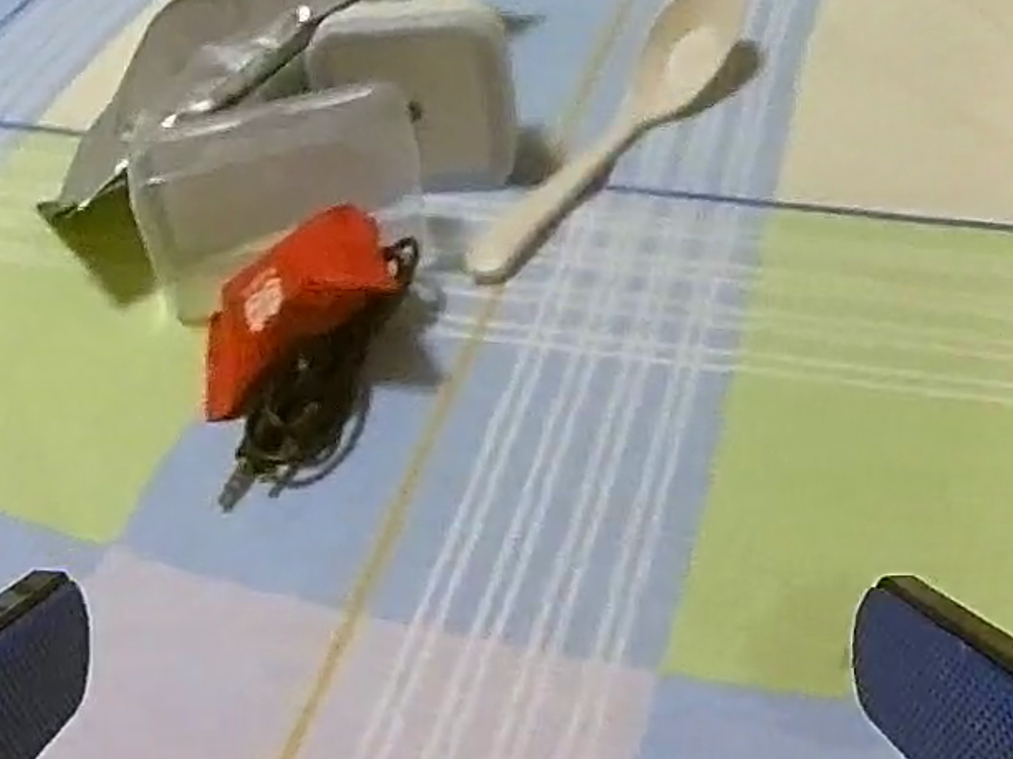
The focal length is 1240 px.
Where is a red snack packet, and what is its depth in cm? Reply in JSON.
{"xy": [321, 270], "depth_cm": 32.7}
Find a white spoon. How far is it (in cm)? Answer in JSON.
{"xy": [689, 45], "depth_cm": 43.0}
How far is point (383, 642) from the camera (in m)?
0.279
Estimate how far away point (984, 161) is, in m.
0.381
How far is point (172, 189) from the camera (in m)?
0.357
